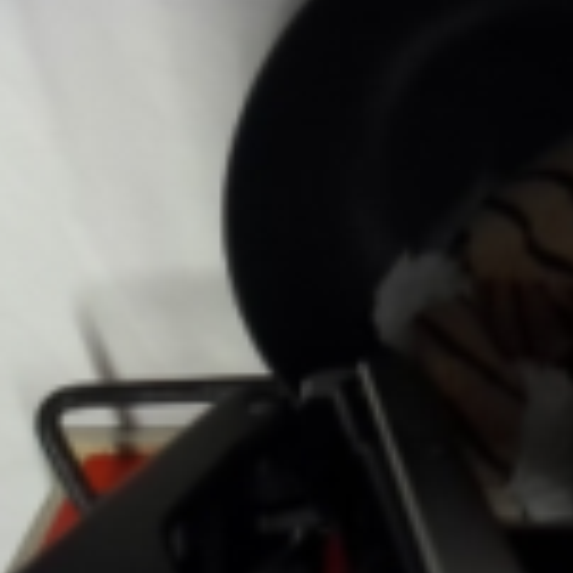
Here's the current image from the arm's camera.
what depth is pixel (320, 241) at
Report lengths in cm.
Approximately 21.1 cm.
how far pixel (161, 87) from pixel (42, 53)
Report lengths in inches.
1.6 in
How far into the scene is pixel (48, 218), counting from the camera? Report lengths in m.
0.251 m, roughly.
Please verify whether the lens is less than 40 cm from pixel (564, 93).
Yes
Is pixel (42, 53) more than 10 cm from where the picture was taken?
Yes
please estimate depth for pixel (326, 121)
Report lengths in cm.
About 19.7 cm.
